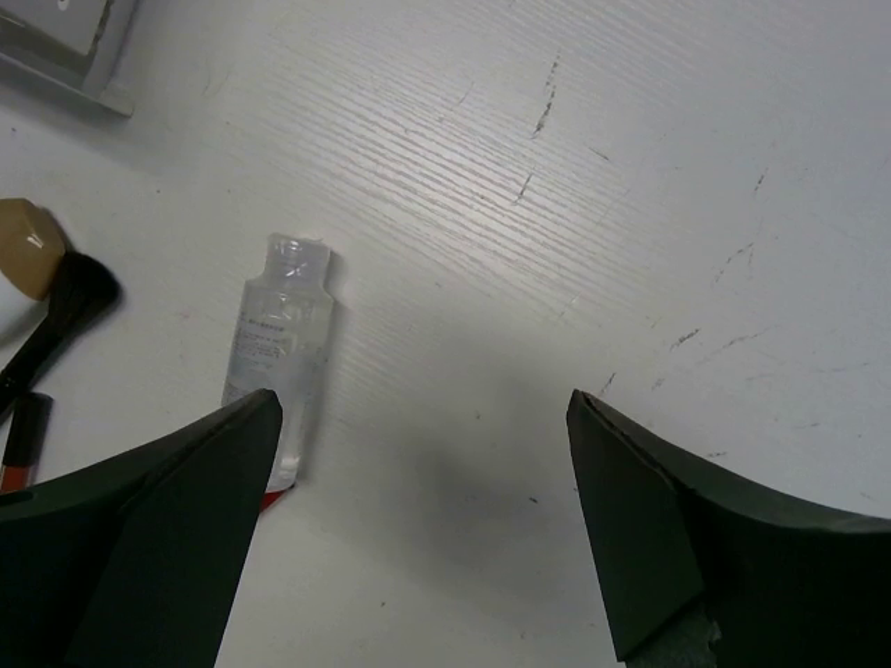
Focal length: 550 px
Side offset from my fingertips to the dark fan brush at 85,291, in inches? Left: 6.9 inches.
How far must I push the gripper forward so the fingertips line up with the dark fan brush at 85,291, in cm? Roughly 10.8 centimetres.
